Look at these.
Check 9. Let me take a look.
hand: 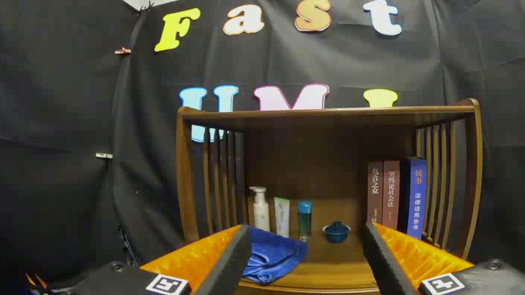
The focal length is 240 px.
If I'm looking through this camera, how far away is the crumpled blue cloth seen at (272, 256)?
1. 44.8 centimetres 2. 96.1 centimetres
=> 1
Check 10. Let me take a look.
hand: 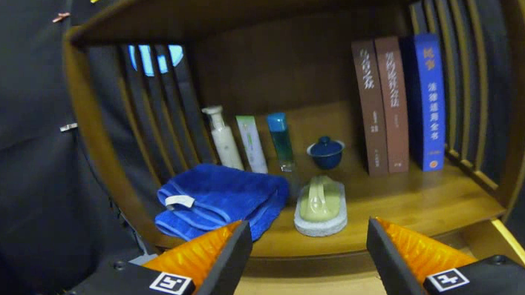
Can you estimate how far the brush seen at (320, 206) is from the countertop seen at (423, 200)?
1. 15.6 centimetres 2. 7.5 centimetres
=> 1
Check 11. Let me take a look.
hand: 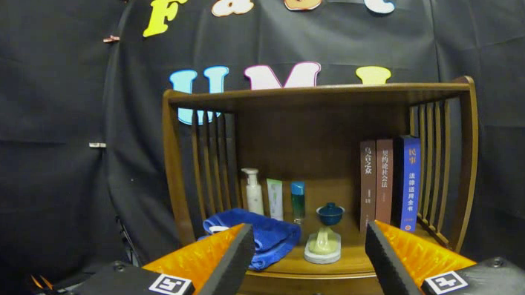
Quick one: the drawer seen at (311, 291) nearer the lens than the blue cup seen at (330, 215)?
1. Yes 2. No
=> 1
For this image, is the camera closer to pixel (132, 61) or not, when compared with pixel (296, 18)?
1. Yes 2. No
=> 2
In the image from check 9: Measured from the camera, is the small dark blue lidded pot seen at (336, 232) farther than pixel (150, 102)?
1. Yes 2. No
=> 2
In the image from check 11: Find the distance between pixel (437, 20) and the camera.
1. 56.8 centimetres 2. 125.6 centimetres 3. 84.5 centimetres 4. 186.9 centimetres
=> 3
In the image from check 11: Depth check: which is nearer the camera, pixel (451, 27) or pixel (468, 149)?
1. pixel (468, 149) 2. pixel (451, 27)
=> 1
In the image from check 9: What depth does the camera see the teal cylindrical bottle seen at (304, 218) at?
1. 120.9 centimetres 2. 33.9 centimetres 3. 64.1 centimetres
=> 3
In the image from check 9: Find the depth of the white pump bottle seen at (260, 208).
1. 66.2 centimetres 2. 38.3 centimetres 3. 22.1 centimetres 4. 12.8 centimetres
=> 1
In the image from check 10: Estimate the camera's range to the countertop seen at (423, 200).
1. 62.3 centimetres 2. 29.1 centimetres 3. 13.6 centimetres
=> 2
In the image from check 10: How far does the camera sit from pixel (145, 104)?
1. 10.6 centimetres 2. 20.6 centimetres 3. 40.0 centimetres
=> 3
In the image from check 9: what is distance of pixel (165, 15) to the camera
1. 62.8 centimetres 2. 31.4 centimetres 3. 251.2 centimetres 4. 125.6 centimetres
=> 4
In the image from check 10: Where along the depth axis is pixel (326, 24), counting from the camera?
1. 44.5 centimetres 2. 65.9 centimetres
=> 1
